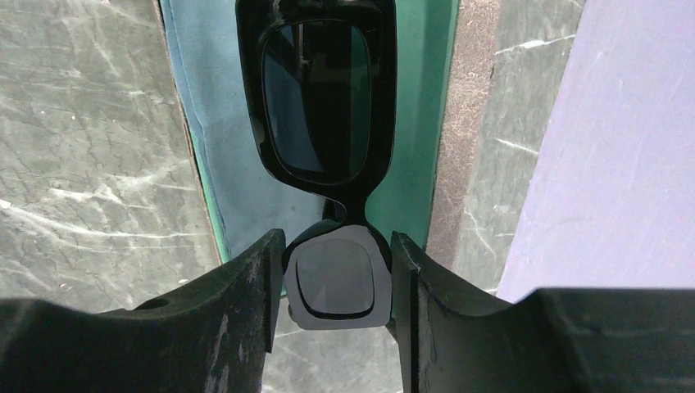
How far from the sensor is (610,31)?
0.245 metres

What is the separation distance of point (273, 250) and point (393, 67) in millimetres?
71

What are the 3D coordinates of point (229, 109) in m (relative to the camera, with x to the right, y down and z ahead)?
(-0.049, -0.034, 0.139)

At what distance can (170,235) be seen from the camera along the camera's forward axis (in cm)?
16.2

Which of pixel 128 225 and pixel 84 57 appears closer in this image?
pixel 84 57

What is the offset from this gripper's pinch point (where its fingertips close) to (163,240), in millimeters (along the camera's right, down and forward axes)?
(-81, 2, 11)

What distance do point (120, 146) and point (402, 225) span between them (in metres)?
0.112

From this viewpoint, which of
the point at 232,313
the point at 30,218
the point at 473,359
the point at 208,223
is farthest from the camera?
the point at 208,223

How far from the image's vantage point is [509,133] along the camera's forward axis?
0.266m

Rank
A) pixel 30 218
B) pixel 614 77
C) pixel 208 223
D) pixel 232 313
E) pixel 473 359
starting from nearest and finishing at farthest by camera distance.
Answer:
pixel 473 359 → pixel 232 313 → pixel 30 218 → pixel 208 223 → pixel 614 77

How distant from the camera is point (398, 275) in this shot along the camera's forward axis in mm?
115

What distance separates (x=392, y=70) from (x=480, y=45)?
1.03 inches

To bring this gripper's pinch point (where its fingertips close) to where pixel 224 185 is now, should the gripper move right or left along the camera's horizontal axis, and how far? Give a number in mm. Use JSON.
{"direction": "left", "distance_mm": 51}

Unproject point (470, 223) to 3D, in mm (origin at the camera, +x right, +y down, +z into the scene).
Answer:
(95, 23, 290)

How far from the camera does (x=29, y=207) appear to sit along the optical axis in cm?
12.9

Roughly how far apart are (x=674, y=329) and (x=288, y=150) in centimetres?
10.6

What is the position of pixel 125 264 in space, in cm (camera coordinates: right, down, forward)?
(-10.1, 3.1, 15.6)

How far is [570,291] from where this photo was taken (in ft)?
0.111

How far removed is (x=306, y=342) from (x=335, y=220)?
0.144 metres

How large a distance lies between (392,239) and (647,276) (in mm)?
235

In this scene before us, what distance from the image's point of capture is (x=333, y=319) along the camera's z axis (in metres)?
0.148

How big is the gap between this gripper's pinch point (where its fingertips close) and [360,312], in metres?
0.032

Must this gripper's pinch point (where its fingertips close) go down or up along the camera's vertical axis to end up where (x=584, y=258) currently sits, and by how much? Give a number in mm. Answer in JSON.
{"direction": "down", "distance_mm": 34}

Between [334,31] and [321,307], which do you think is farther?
[321,307]

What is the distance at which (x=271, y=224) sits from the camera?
0.165 metres

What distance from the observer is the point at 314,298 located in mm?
146
